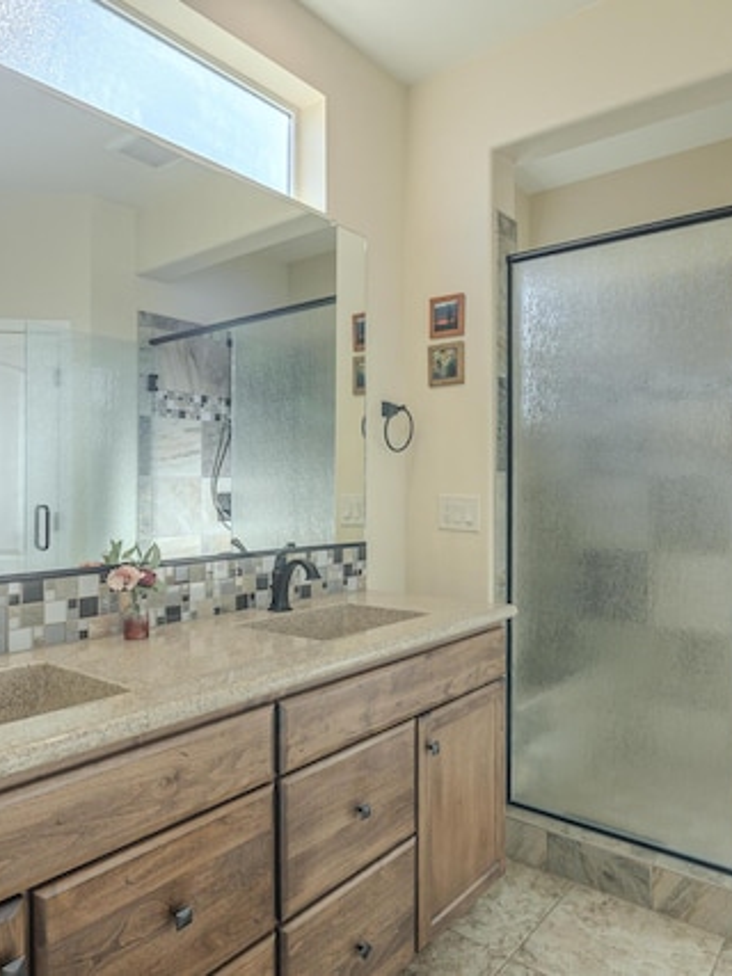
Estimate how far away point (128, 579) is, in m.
1.736
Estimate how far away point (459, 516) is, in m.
2.521
